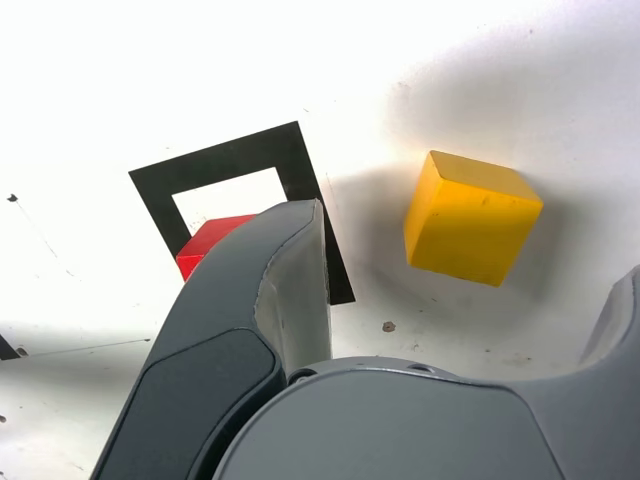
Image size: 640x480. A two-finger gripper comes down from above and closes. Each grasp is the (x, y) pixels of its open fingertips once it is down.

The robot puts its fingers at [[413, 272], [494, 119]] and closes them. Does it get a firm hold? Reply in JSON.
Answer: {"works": true}

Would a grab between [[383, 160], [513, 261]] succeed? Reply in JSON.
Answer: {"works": true}

